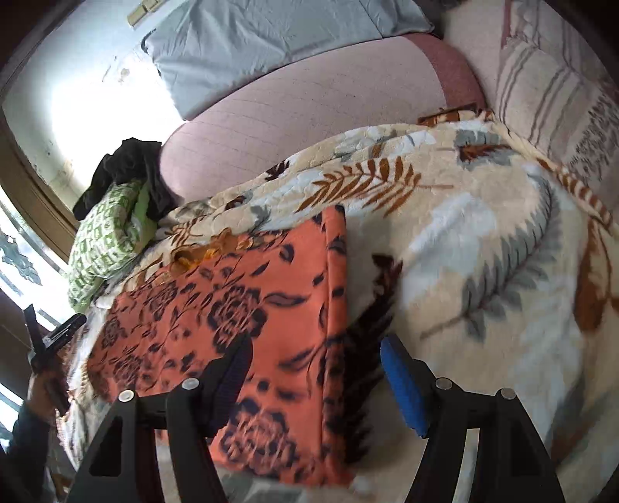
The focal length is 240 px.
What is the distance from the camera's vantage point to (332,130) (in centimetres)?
36.0

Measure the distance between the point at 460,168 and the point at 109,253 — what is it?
28.98 inches

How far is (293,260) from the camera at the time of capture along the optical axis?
0.238 m

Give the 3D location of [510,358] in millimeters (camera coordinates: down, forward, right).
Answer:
(66, 127, 151)

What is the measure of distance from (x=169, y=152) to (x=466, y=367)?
2.195 ft

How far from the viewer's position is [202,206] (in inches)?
18.71

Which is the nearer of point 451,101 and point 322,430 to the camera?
point 322,430

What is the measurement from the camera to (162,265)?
1.377 ft

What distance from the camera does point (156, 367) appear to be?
0.794ft

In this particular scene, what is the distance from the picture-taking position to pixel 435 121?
0.303 m

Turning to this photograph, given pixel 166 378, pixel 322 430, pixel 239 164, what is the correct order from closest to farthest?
pixel 322 430, pixel 166 378, pixel 239 164

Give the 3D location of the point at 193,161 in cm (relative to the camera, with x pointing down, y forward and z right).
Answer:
(-24.2, 43.1, -26.4)

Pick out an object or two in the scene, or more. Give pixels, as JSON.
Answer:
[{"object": "striped cushion", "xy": [549, 89]}]

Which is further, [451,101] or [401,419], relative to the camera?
[451,101]

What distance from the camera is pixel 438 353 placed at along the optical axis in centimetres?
15.9

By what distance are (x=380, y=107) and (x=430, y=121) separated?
0.089 metres

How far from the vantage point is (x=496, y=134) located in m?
0.252

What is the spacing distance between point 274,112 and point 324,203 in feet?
0.734
